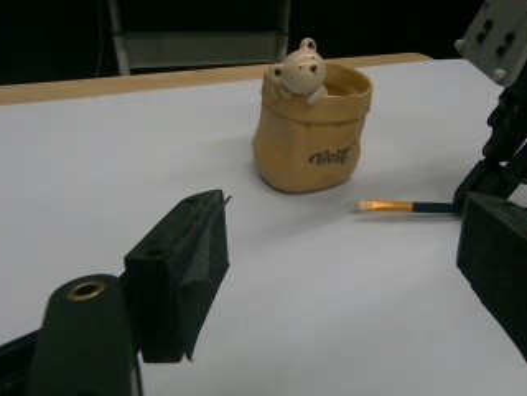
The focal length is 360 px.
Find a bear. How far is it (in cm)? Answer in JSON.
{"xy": [302, 71], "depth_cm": 20.8}
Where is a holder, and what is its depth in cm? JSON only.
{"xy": [312, 132], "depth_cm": 23.9}
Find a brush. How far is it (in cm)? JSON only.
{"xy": [396, 207], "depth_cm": 26.2}
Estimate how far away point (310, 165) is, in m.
0.253
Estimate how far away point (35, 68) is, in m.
1.296
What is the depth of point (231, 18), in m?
1.573
